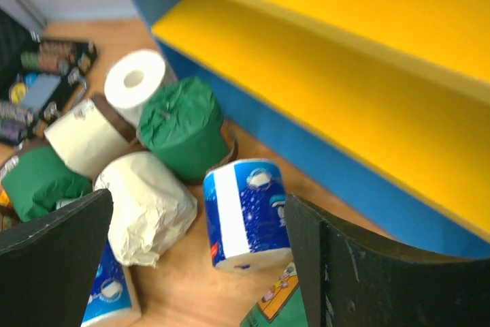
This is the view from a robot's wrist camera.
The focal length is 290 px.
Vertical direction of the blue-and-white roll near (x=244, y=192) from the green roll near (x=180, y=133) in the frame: down
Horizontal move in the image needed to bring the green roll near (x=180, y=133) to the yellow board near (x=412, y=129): right.
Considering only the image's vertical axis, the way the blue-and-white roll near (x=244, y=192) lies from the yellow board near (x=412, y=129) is down.
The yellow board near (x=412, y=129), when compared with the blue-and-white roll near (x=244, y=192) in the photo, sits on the right.
